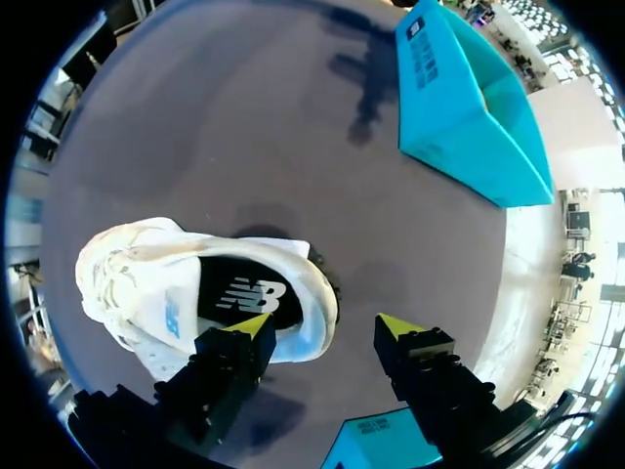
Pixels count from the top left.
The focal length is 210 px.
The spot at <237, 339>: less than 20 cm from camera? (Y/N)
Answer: Y
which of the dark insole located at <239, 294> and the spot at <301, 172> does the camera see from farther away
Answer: the spot at <301, 172>
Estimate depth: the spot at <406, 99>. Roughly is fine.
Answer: 23 cm
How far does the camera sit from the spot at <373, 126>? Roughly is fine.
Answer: 23 cm
